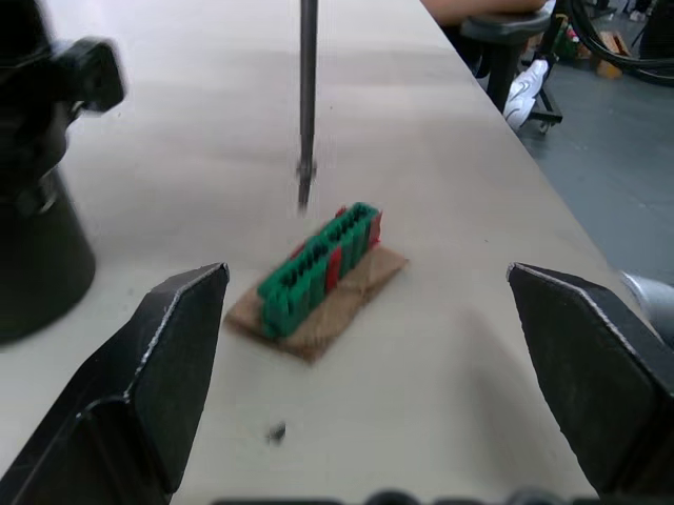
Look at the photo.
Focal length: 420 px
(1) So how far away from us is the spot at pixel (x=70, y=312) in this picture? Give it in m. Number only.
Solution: 0.105
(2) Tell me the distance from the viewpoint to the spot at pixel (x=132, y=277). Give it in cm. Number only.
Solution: 11.4
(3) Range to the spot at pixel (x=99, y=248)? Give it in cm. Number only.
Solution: 12.1
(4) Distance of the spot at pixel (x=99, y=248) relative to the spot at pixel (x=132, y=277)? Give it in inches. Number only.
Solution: 0.7
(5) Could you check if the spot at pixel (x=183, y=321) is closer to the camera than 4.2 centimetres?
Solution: no
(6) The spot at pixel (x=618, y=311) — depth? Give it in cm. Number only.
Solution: 6.9
